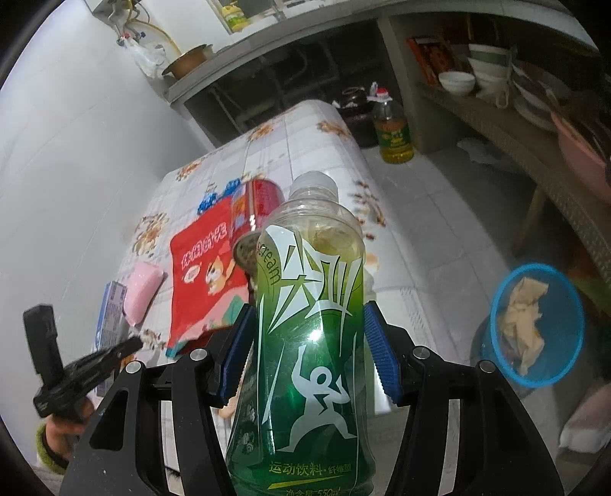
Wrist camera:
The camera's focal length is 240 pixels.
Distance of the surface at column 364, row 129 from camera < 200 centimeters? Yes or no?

yes

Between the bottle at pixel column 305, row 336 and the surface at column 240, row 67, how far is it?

about 1207 millimeters

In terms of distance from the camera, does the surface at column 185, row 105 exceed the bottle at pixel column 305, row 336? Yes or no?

yes

